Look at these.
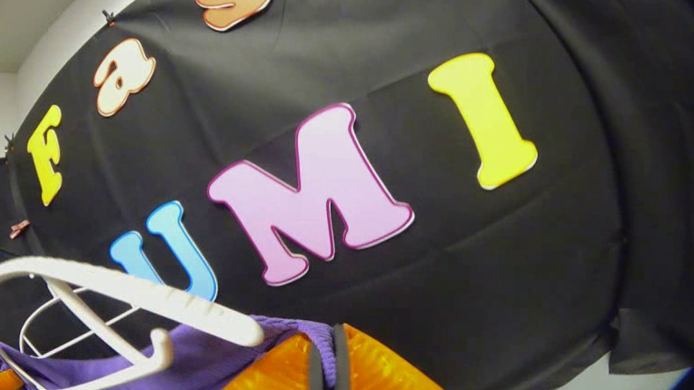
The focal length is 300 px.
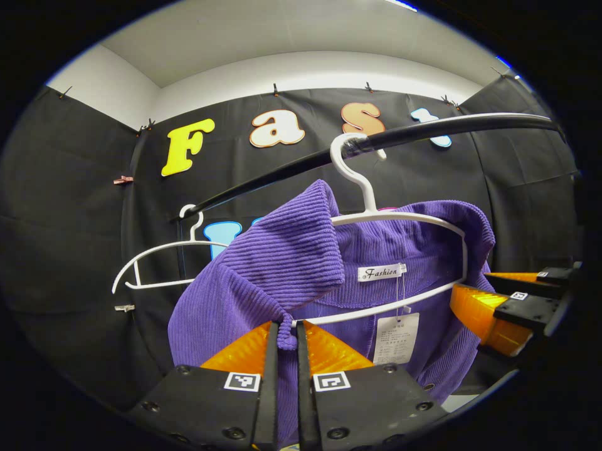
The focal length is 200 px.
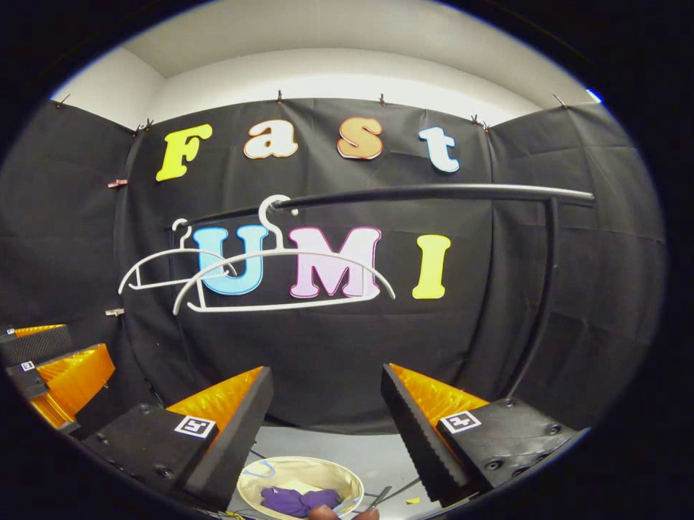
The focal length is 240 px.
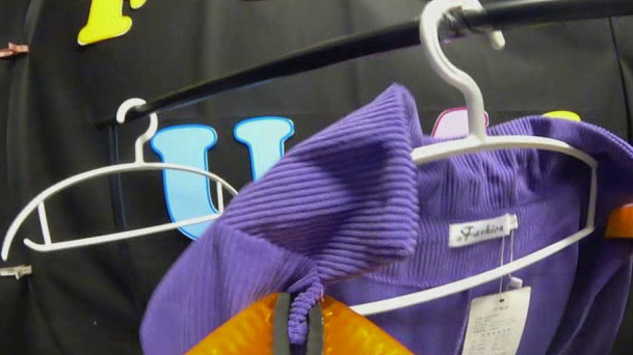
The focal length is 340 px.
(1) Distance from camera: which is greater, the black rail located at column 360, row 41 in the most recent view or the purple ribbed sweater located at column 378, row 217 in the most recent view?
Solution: The black rail sits farther back.
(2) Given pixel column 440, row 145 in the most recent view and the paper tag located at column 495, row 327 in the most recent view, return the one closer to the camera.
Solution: Pixel column 440, row 145 in the most recent view, I think.
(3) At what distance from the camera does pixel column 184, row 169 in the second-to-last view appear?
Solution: The camera is 75.7 centimetres from pixel column 184, row 169 in the second-to-last view.
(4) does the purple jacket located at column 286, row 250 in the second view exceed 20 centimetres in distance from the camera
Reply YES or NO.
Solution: NO
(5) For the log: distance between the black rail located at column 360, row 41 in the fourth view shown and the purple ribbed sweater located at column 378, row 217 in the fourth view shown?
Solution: The distance is about 13.0 centimetres.
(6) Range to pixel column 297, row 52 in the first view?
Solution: It's 50.9 centimetres away.
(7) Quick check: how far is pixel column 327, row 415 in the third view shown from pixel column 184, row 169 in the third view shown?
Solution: About 148.1 centimetres.
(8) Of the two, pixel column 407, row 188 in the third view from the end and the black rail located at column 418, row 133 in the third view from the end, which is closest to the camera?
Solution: It looks like the black rail located at column 418, row 133 in the third view from the end is nearer.
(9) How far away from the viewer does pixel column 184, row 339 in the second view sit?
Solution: Roughly 11.7 centimetres from the viewpoint.
